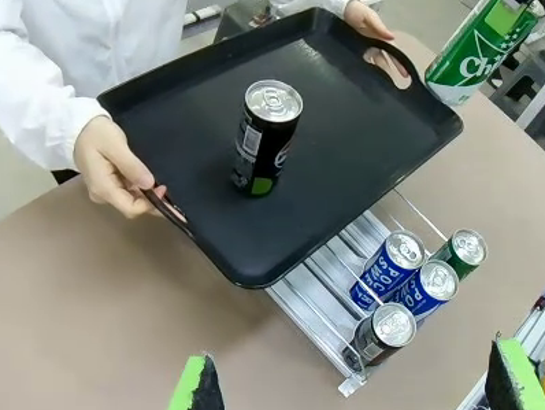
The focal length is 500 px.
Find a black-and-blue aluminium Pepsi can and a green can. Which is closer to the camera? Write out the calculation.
Black-and-blue aluminium Pepsi can: at (430, 288), depth ≈ 55.8 cm
Green can: at (497, 23), depth ≈ 38.9 cm
Compare the depths: 38.9 < 55.8
Answer: green can
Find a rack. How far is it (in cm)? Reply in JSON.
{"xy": [311, 295], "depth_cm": 66.1}
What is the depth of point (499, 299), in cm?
75.6
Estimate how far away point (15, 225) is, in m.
0.59
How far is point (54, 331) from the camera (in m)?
0.54
